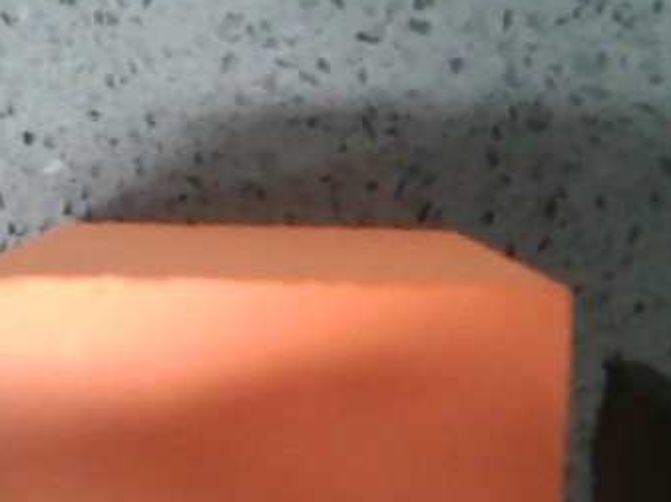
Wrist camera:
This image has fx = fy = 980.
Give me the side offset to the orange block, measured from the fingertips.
0.006 m to the left

